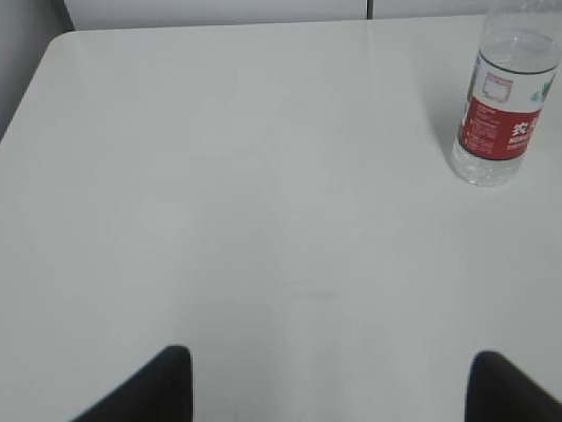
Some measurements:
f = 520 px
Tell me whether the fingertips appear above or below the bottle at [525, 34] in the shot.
Below

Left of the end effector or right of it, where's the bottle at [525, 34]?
Right

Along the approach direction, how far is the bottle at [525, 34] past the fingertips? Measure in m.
0.299m

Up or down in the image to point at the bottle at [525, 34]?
Up

